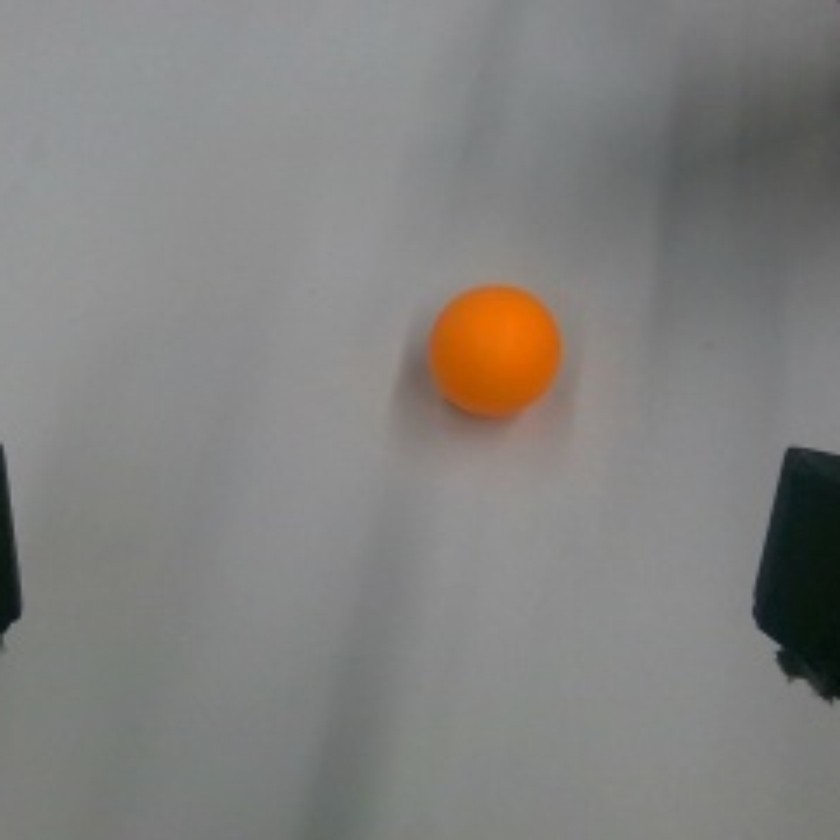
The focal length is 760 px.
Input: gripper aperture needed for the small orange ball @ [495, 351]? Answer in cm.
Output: The breadth of the small orange ball @ [495, 351] is about 3.7 centimeters.
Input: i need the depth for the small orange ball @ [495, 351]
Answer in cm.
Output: The small orange ball @ [495, 351] appears at a camera distance of 21.6 centimeters.
